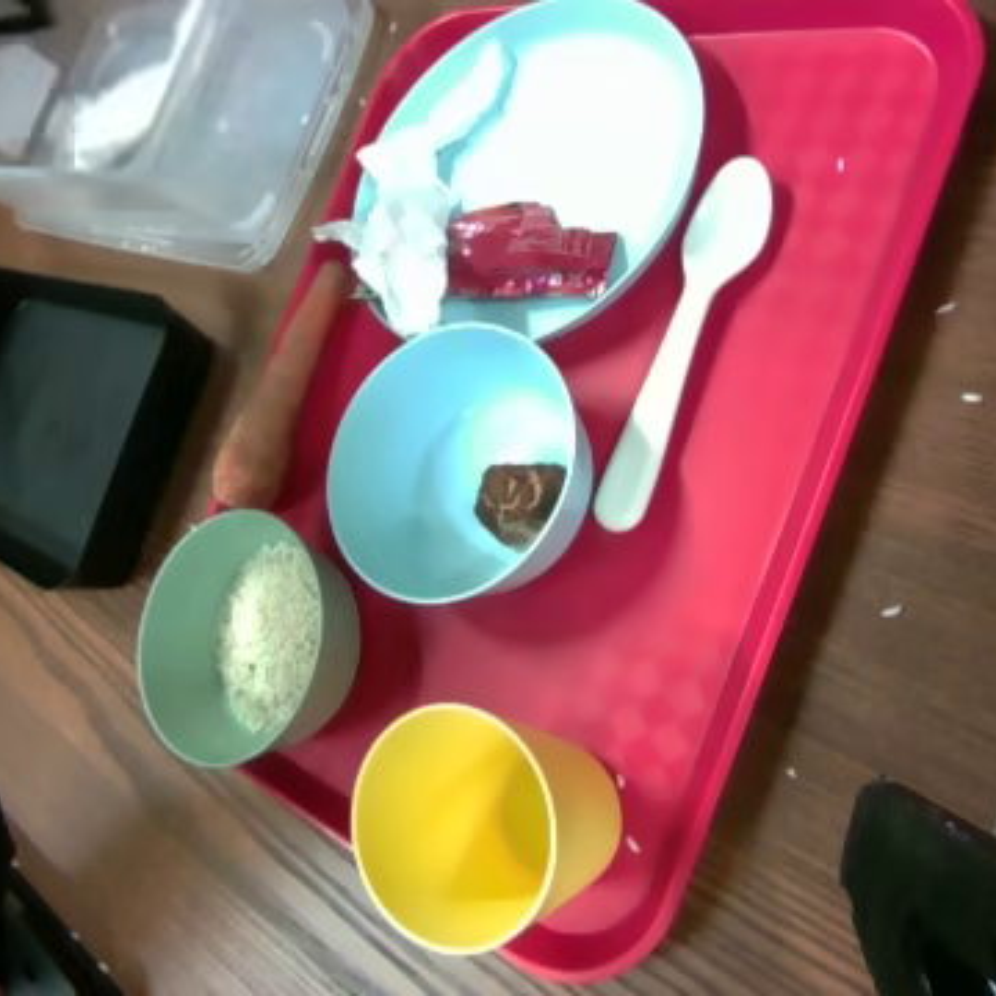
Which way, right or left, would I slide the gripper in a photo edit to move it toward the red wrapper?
right
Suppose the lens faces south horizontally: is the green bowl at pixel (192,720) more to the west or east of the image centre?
east
